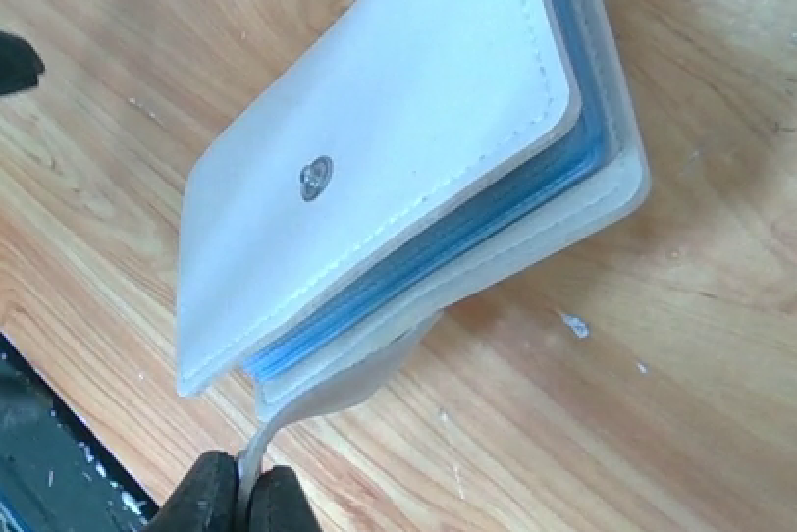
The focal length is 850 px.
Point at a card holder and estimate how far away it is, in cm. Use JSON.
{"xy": [432, 156], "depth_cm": 13.4}
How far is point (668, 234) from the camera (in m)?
0.157
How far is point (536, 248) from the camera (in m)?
0.134
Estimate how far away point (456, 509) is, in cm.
20.4
